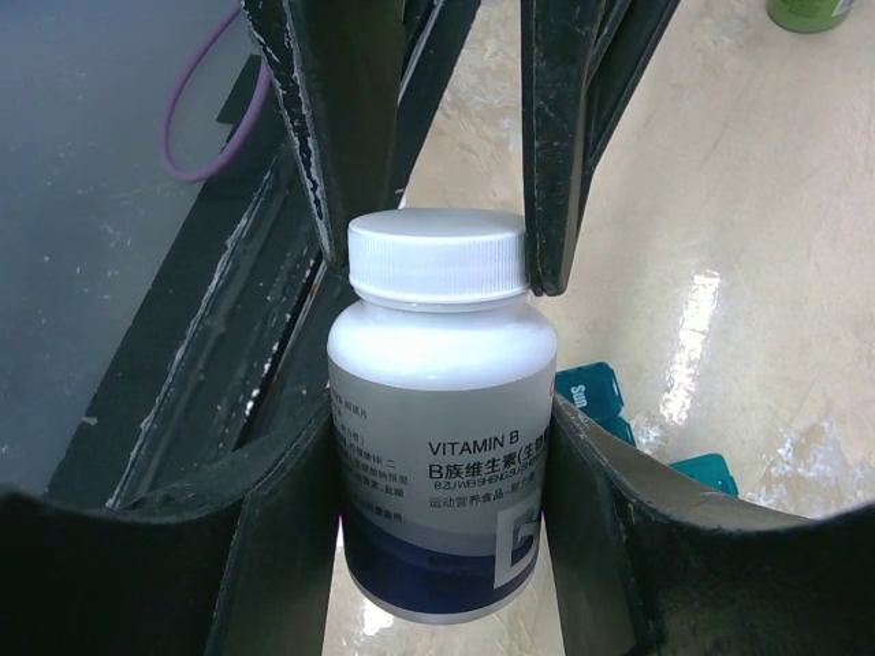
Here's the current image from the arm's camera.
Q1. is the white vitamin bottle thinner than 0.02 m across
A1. No.

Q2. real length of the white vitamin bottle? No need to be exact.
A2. 0.09 m.

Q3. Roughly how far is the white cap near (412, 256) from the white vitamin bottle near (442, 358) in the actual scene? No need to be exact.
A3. 0.02 m.

